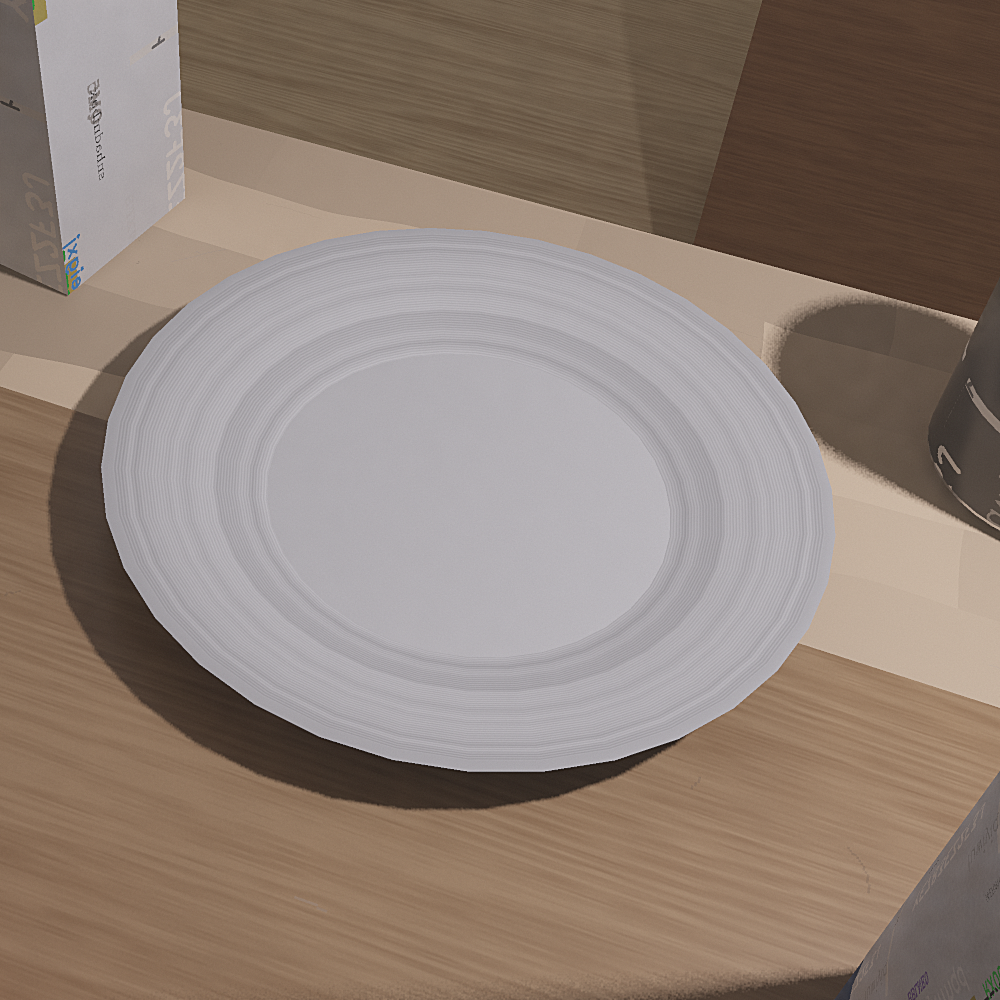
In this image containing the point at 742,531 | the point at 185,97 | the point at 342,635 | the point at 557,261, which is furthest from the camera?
the point at 185,97

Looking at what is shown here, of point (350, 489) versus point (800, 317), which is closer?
point (350, 489)

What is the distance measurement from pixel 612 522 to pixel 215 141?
223 mm

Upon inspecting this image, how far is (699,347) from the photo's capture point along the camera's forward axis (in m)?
0.458

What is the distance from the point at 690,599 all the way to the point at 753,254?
49.66 inches

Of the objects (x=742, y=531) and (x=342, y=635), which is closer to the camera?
(x=342, y=635)

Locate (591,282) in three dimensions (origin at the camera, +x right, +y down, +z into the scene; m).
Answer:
(0.030, -0.071, 0.472)

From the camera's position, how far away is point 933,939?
0.813 feet

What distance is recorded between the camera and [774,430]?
43.6 cm

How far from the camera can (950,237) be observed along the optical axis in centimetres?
152.2

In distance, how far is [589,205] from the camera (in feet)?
6.130

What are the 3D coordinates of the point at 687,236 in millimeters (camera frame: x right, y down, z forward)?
(241, -338, 1851)

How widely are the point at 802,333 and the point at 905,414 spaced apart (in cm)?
4.7

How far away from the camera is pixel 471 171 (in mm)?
1885

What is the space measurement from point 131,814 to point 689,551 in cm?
16.9

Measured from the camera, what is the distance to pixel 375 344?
455 mm

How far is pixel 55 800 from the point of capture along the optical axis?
34.3cm

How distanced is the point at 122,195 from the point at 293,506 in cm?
13.2

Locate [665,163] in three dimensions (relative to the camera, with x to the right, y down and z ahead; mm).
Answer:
(224, -456, 1954)

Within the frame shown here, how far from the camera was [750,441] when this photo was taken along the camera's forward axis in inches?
17.14

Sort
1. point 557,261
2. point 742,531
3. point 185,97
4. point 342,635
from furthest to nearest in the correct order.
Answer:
1. point 185,97
2. point 557,261
3. point 742,531
4. point 342,635

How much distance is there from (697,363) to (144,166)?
19.1 centimetres
